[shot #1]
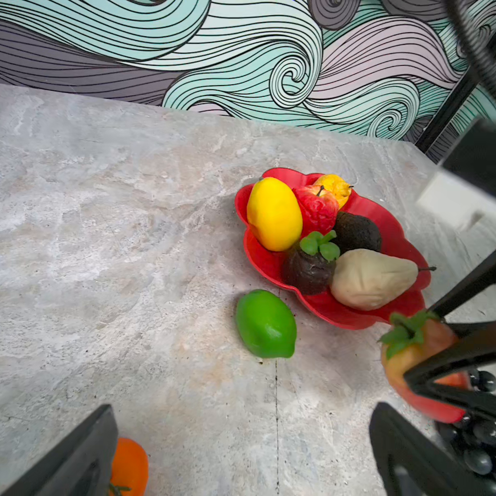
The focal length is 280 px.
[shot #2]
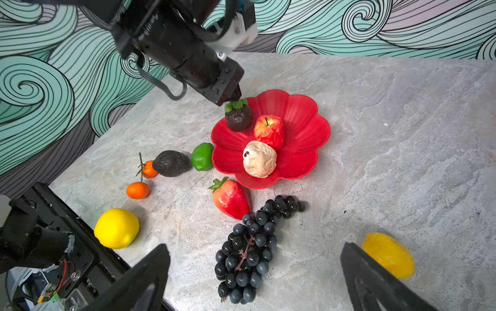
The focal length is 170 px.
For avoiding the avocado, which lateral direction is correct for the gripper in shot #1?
Left.

